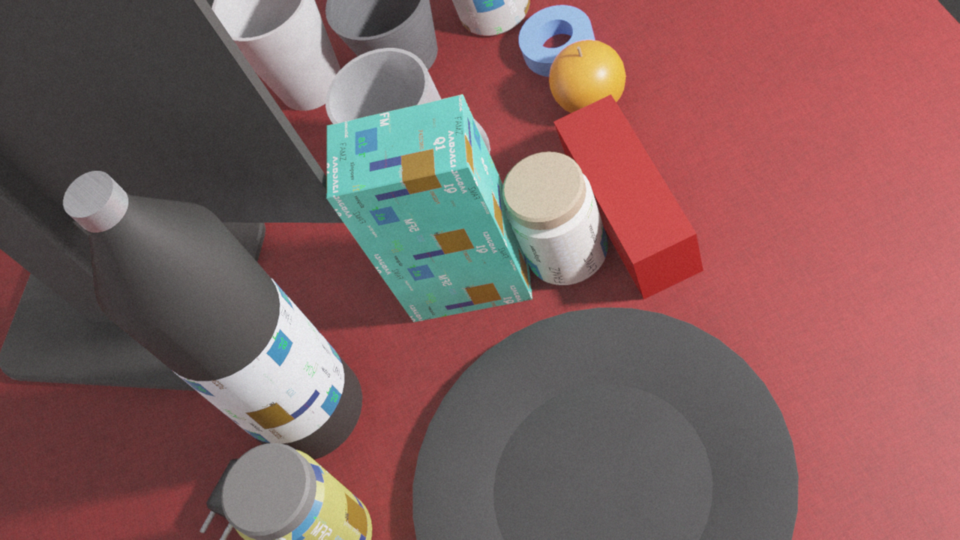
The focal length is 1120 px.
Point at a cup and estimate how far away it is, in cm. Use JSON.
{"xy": [382, 21], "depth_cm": 102.3}
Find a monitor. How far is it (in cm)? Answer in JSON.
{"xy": [142, 129], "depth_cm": 71.2}
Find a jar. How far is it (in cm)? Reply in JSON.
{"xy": [290, 499], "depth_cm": 70.6}
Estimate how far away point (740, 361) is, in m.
0.778
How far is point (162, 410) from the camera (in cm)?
90.4
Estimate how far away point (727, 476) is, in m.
0.751
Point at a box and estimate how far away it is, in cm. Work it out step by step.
Pixel: (427, 208)
Edge pixels: (349, 230), (502, 195)
Span in the image = √((502 − 349)² + (230 − 195)²) = 157 px
Real span ≈ 11.3 cm
Depth = focal length × real span / span in the image = 1120 × 11.3 / 157 = 80.6 cm
